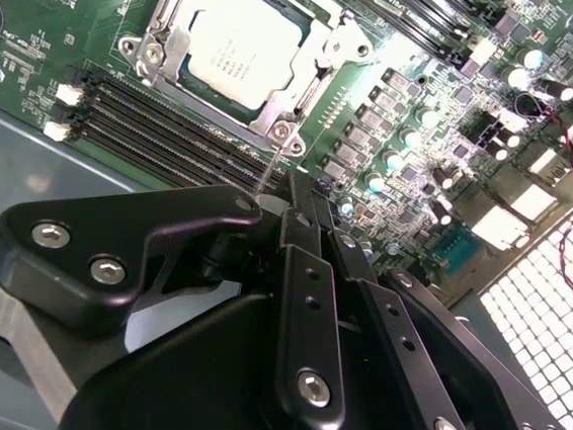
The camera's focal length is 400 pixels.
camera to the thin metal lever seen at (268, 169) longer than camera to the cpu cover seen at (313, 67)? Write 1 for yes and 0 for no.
1
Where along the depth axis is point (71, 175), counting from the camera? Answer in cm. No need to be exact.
20 centimeters
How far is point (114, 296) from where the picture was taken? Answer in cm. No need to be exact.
6 centimeters
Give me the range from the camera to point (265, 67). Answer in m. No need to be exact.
0.18 meters
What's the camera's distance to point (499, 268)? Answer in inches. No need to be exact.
8 inches
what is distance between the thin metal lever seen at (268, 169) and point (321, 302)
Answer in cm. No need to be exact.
14 centimeters
